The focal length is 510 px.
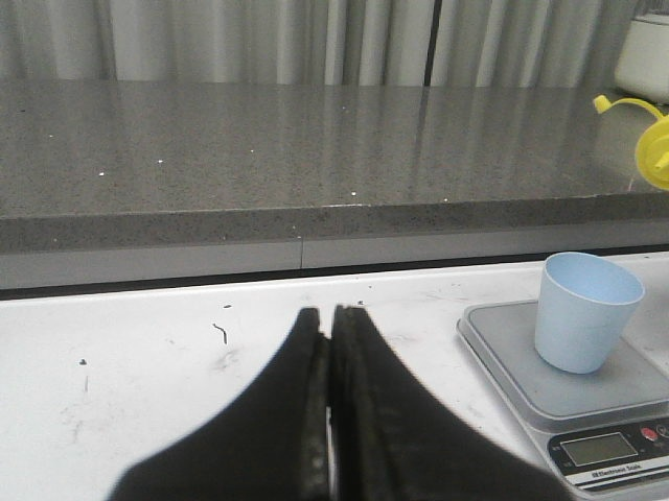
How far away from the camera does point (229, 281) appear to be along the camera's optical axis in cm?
60.6

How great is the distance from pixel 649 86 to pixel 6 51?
1.350 metres

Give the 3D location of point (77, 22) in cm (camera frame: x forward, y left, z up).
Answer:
(103.0, 51.3, 40.9)

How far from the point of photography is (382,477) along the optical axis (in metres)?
0.066

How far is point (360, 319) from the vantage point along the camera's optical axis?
11.6 cm

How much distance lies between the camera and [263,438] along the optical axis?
68 mm

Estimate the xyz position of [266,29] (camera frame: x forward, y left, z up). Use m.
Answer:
(1.106, 0.149, 0.425)

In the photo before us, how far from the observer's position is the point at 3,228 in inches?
20.33

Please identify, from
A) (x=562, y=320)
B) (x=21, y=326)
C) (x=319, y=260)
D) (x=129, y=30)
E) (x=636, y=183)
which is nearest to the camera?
(x=562, y=320)

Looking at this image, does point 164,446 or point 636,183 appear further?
point 636,183

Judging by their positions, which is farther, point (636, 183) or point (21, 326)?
point (636, 183)

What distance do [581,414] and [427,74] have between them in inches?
37.42

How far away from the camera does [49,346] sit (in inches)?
19.37

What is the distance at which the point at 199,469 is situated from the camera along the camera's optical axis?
0.061m

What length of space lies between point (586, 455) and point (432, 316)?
0.210m

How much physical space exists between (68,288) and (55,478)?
0.249m

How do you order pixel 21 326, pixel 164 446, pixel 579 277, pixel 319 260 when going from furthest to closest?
pixel 319 260 → pixel 21 326 → pixel 579 277 → pixel 164 446

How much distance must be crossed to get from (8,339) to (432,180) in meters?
0.501

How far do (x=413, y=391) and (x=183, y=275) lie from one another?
541mm

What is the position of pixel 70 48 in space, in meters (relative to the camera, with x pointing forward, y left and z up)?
(1.041, 0.533, 0.360)

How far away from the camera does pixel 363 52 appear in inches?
45.59

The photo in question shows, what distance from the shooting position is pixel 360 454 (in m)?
0.077

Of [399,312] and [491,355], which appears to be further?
[399,312]
